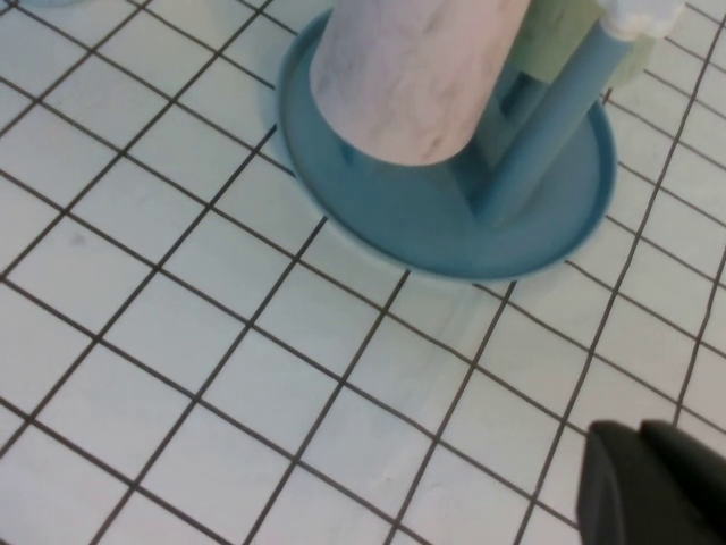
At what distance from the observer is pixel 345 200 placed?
1.128 ft

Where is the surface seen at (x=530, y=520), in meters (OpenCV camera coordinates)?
(0.072, 0.099, 0.295)

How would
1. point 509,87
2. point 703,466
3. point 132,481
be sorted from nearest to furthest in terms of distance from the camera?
1. point 703,466
2. point 132,481
3. point 509,87

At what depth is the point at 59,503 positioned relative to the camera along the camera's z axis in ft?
0.856

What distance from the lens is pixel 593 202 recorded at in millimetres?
375

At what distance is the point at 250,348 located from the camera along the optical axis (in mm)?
302

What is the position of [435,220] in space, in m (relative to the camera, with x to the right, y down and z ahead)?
(0.038, -0.034, 0.349)

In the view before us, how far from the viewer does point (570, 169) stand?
381mm

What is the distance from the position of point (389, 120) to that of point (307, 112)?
0.329ft

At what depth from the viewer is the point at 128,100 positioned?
13.54 inches

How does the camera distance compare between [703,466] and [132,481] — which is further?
[132,481]

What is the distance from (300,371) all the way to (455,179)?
0.136 m

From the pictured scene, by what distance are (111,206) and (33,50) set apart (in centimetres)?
9.8

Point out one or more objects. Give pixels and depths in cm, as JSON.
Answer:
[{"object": "cup stand", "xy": [431, 244], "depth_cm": 34.3}]

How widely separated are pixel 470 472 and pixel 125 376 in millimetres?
151

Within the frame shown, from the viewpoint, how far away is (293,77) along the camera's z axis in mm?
368

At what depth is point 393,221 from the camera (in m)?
0.344

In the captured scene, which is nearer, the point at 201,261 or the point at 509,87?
the point at 201,261
